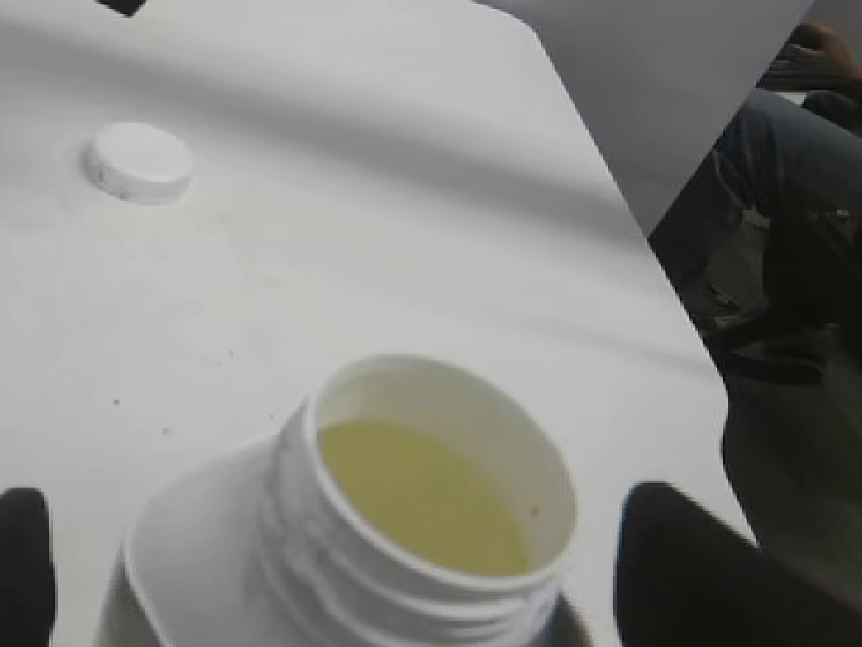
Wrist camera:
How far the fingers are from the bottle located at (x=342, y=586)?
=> 25 millimetres
